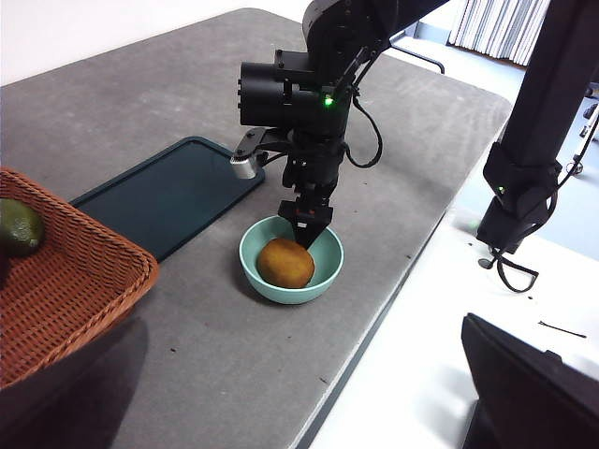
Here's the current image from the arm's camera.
Which side of the brown wicker basket @ 56,281 would you tap to send it away from the middle of the picture, left or right?
right
Pushing the orange-brown fruit in a straight line until it touches the green fruit @ 19,227: which way does the orange-brown fruit travel in the camera's view, right or left?
left
Setting something down next to the green fruit @ 19,227 but not between the green fruit @ 19,227 and the orange-brown fruit, which side of the green fruit @ 19,227 should it go, right or left?
left
